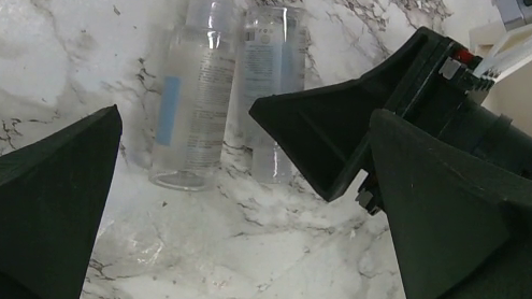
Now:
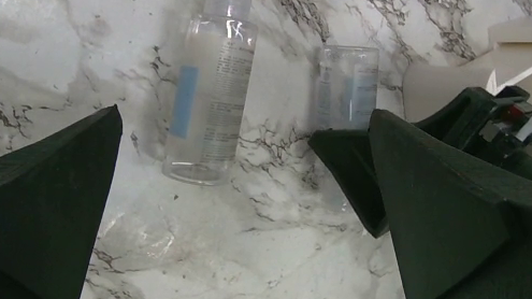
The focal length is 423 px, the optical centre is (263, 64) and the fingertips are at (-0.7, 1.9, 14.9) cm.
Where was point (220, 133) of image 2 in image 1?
[203, 140]
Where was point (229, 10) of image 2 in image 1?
[210, 21]
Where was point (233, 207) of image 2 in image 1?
[221, 212]
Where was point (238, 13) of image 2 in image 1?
[218, 24]
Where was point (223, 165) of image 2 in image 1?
[207, 171]
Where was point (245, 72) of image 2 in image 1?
[226, 81]
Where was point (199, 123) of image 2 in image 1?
[182, 131]
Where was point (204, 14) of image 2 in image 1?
[186, 26]
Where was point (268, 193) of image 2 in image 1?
[255, 198]
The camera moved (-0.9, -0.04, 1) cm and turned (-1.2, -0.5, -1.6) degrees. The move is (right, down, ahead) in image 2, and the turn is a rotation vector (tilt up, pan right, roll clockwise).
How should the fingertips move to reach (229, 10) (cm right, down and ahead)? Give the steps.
Match in image 1: (210, 21)
Lens distortion: small
With the camera's turn undone = (210, 21) rotated by (1.2, 0.5, 1.6) degrees = (215, 11)
Disparity in x = 215 - 229 = -14 px
Pixels from centre = 215 - 263 = -48 px
Depth = (focal length * move right - pixels from centre * move ahead) / disparity = (423 * (-0.9) - (-48) * 1) / (-14) = (-380.7 - (-48)) / (-14) = -332.7 / (-14) = 23.8 cm
Right of the camera = (x - centre x) * depth / focal length = (229 - 263) * 23.8 / 423 = -1.9 cm
Down from the camera = (y - centre y) * depth / focal length = (10 - 64) * 23.8 / 423 = -3.0 cm
From the fingertips = (right, down, depth) - fingertips = (-1.9, -3.0, 23.8) - (-0.7, 1.9, 14.9) = (-1.2, -4.9, 8.9) cm
If I closed now, would that point be between the fingertips? no
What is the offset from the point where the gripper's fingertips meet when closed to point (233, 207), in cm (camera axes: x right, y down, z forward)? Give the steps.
Match in image 1: (221, 212)
Lens distortion: small
With the camera's turn undone = (221, 212) rotated by (1.2, 0.5, 1.6) degrees = (221, 201)
Disparity in x = 221 - 233 = -12 px
Pixels from centre = 221 - 263 = -42 px
Depth = (focal length * move right - pixels from centre * move ahead) / disparity = (423 * (-0.9) - (-42) * 1) / (-12) = (-380.7 - (-42)) / (-12) = -338.7 / (-12) = 28.2 cm
Right of the camera = (x - centre x) * depth / focal length = (233 - 263) * 28.2 / 423 = -2.0 cm
Down from the camera = (y - centre y) * depth / focal length = (207 - 64) * 28.2 / 423 = 9.5 cm
From the fingertips = (right, down, depth) - fingertips = (-2.0, 9.5, 28.2) - (-0.7, 1.9, 14.9) = (-1.3, 7.6, 13.3) cm
If I closed now, would that point be between the fingertips? no
